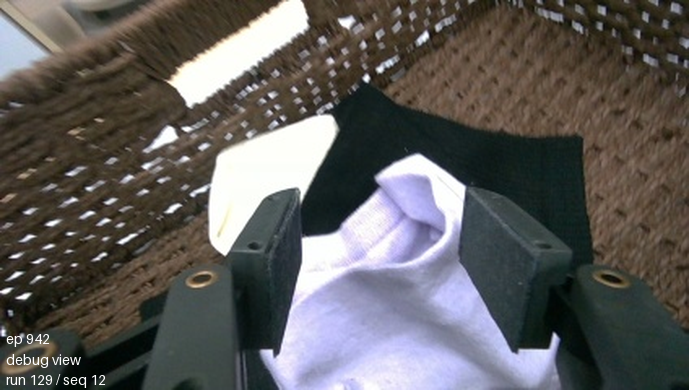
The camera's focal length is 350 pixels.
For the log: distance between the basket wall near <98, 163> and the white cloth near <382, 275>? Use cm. About 14.8 centimetres, straight-line.
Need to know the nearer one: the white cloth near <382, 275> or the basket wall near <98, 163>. The white cloth, I think.
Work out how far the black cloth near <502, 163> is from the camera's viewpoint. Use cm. Somewhere near 18.6 centimetres.
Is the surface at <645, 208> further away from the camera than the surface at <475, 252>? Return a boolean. true
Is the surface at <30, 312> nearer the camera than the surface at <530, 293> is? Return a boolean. false
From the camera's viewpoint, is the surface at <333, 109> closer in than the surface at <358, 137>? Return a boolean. false
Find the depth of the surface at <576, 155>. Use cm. Approximately 17.9 centimetres.
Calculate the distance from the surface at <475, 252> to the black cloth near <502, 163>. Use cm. approx 11.1 centimetres
